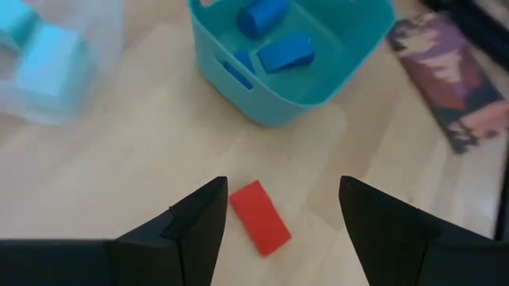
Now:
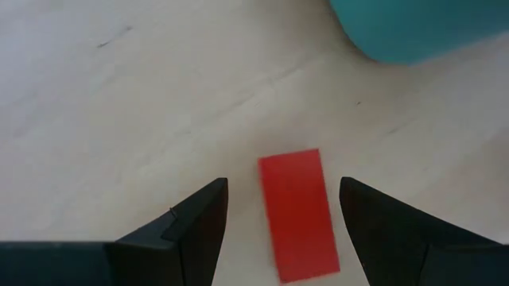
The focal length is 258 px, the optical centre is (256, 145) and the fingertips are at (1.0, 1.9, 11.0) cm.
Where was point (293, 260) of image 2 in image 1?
[265, 239]
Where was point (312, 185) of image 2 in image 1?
[263, 201]
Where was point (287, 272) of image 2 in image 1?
[264, 248]
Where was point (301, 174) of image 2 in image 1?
[256, 198]
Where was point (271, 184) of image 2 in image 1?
[241, 207]
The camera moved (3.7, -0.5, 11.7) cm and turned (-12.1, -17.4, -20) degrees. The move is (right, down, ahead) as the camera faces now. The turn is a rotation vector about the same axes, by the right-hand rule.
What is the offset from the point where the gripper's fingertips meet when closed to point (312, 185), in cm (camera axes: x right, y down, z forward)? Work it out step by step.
Same point in image 1: (263, 201)
Lens distortion: small
Corrected for the turn = (263, 201) rotated by (12.1, 17.4, 20) degrees = (331, 161)
Parallax in y = 161 - 185 = -24 px
Pixels from centre = 161 - 145 = 16 px
Depth = (focal length * move down - pixels from centre * move ahead) / parallax = (258 * (-0.5) - 16 * 11.7) / (-24) = (-129 - 187.2) / (-24) = -316.2 / (-24) = 13.2 cm
Right of the camera = (x - centre x) * depth / focal length = (312 - 256) * 13.2 / 258 = 2.9 cm
Down from the camera = (y - centre y) * depth / focal length = (185 - 145) * 13.2 / 258 = 2.0 cm
From the fingertips = (right, down, depth) - fingertips = (2.9, 2.0, 13.2) - (1.0, 1.9, 11.0) = (1.9, 0.1, 2.2) cm
Would the fingertips close on that exact spot? no
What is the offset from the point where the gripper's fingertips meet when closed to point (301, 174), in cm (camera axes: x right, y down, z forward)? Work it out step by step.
Same point in image 1: (256, 198)
Lens distortion: small, but the point shifts too little to triangulate reliably
Estimated depth: about 12.7 cm
Right of the camera = (x - centre x) * depth / focal length = (301 - 256) * 12.7 / 258 = 2.2 cm
Down from the camera = (y - centre y) * depth / focal length = (174 - 145) * 12.7 / 258 = 1.4 cm
From the fingertips = (right, down, depth) - fingertips = (2.2, 1.4, 12.7) - (1.0, 1.9, 11.0) = (1.2, -0.5, 1.7) cm
Would the fingertips close on that exact spot? no
